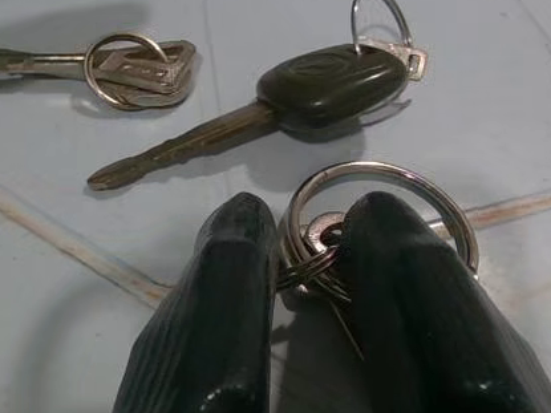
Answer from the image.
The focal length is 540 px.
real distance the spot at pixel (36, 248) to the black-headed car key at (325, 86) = 7 cm
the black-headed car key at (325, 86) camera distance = 12 cm
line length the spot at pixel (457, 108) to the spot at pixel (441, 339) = 10 cm
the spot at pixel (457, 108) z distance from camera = 15 cm
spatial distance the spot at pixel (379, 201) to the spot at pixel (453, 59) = 8 cm
